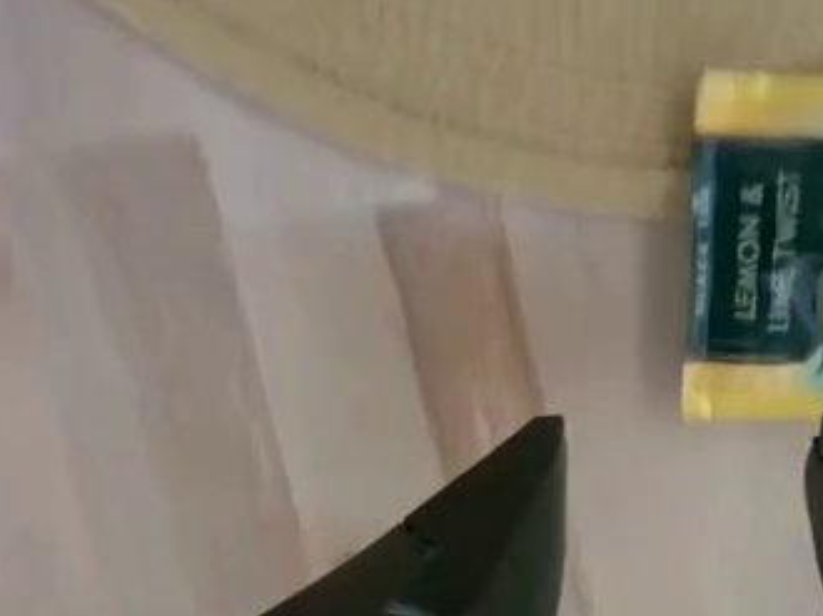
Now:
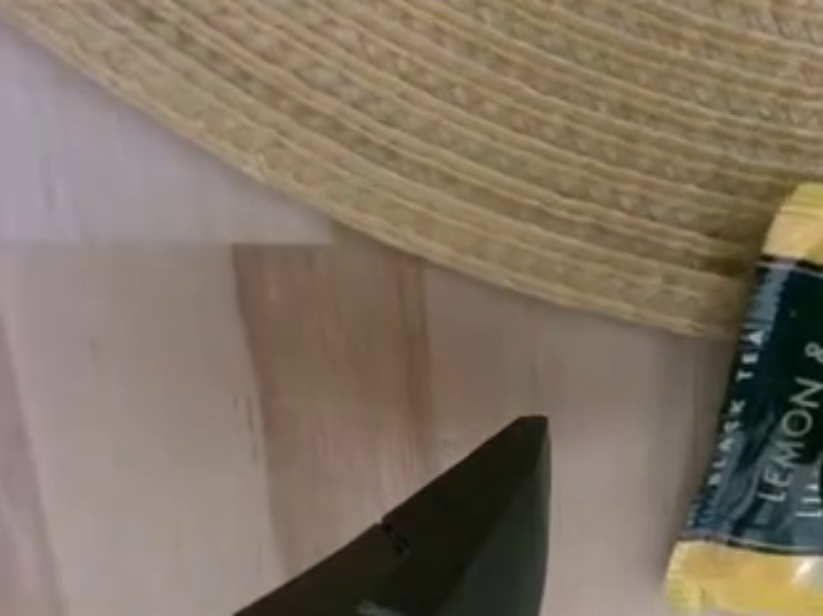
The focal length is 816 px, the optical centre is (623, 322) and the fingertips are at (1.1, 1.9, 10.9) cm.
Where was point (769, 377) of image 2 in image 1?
[721, 223]
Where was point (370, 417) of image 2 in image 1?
[480, 320]
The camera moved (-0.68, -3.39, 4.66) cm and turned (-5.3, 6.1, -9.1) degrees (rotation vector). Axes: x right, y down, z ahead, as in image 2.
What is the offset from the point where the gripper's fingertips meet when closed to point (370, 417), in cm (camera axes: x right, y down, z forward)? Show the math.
Match in image 1: (480, 320)
Lens distortion: small
Corrected for the turn = (480, 320) rotated by (5.3, -6.1, 9.1) degrees = (396, 213)
Disparity in y = 213 - 417 = -204 px
Pixels from centre = 213 - 322 = -109 px
Depth = (focal length * move down - pixels from centre * move ahead) / disparity = (816 * (-3.39) - (-109) * 4.66) / (-204) = (-2766.24 - (-507.94)) / (-204) = -2258.3 / (-204) = 11.1 cm
Right of the camera = (x - centre x) * depth / focal length = (370 - 623) * 11.1 / 816 = -3.4 cm
Down from the camera = (y - centre y) * depth / focal length = (417 - 322) * 11.1 / 816 = 1.3 cm
From the fingertips = (right, down, depth) - fingertips = (-3.4, 1.3, 11.1) - (1.1, 1.9, 10.9) = (-4.5, -0.6, 0.2) cm
If I closed now, would that point be between the fingertips? maybe
